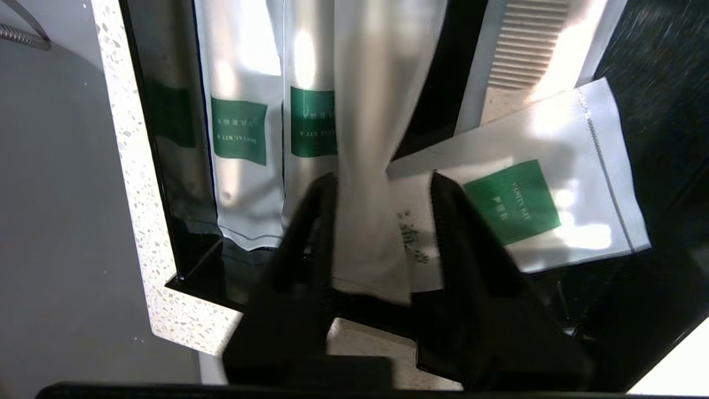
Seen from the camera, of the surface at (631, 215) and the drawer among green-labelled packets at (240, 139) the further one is the drawer among green-labelled packets at (240, 139).
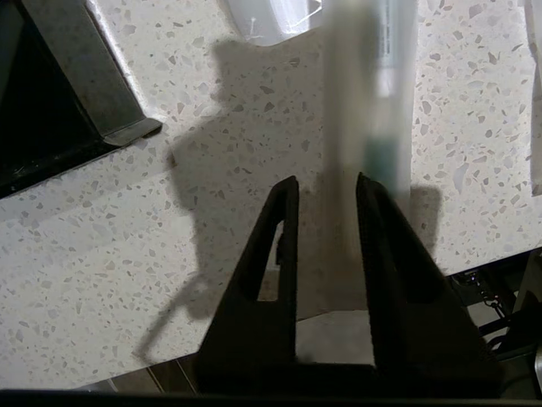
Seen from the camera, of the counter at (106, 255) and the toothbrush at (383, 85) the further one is the counter.
